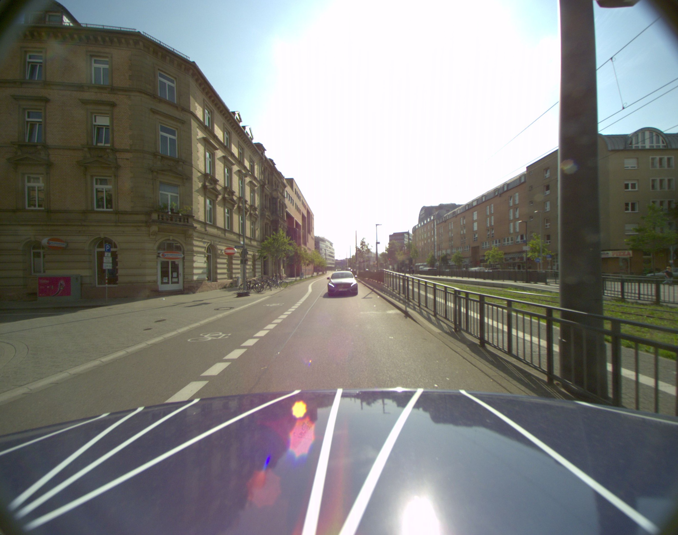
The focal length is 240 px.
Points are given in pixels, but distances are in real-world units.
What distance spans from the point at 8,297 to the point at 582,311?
24.3 metres

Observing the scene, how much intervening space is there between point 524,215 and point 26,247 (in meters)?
61.9

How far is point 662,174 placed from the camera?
29703mm

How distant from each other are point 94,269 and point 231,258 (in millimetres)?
9271

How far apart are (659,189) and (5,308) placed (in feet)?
207

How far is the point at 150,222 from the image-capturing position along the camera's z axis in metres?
14.5

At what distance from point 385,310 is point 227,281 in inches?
672

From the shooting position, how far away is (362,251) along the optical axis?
110ft

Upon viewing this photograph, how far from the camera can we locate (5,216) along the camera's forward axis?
1365 cm

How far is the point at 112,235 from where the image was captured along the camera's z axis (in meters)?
14.4

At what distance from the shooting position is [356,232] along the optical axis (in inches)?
1999

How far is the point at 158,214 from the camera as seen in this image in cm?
1452

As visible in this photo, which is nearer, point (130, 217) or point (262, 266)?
point (130, 217)

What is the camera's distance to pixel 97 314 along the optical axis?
10.4 meters

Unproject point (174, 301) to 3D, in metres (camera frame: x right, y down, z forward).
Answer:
(-9.52, 1.81, 13.63)

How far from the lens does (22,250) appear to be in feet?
45.2

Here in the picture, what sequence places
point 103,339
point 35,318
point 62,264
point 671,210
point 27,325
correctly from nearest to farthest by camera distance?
point 103,339
point 27,325
point 35,318
point 62,264
point 671,210

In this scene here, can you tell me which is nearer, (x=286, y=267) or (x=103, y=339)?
(x=103, y=339)

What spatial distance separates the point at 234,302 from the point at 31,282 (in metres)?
12.5

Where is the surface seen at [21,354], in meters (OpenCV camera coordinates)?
(-7.19, 1.89, 5.37)

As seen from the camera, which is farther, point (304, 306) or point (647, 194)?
point (647, 194)

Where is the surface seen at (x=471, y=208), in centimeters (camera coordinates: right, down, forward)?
(3477, -1629, 6323)

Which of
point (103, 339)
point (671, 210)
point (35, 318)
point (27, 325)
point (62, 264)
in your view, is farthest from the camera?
point (671, 210)
